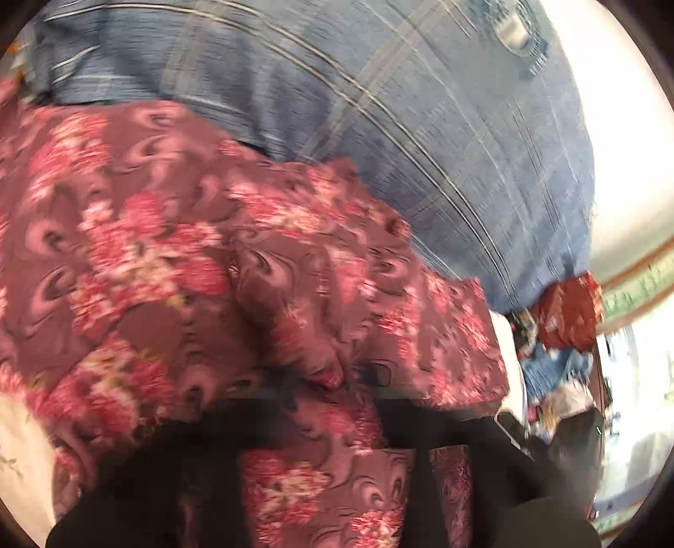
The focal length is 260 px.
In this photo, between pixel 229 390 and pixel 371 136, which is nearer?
pixel 229 390

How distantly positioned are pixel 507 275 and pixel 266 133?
434 mm

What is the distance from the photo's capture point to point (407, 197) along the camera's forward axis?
26.6cm

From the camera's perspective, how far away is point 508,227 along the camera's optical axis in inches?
12.46

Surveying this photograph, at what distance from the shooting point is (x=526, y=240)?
340mm

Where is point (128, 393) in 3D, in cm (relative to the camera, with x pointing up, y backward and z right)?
(-4.3, -6.8, -7.6)

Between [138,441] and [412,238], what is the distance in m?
0.317

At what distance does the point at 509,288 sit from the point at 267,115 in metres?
0.479

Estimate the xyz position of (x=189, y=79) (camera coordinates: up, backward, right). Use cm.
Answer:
(16.5, -14.3, -11.7)

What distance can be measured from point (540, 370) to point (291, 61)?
846 millimetres

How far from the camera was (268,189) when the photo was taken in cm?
16.2

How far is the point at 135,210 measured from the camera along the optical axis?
94 mm

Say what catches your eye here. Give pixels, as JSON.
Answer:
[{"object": "red item among mixed clutter", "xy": [565, 312]}, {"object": "white sprigged sheet", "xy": [16, 447]}, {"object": "round badge", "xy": [512, 32]}]

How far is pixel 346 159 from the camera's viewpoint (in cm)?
22.5

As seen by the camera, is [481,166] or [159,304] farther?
[481,166]

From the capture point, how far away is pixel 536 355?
1.772ft

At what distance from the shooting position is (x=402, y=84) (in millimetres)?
185

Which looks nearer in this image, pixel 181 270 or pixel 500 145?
pixel 181 270
